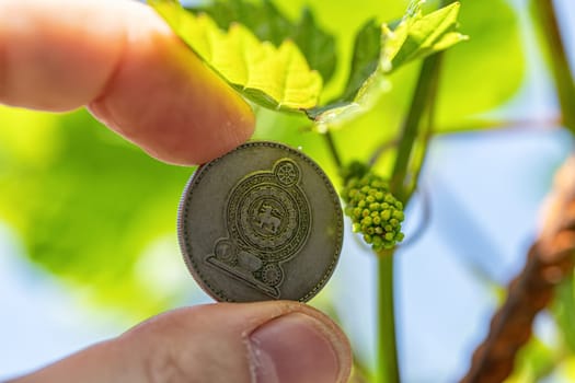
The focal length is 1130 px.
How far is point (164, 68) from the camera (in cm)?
18.5
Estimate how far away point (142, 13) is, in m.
0.182
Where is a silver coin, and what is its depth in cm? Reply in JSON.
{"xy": [261, 224], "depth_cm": 18.7}
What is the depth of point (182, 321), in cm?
17.7
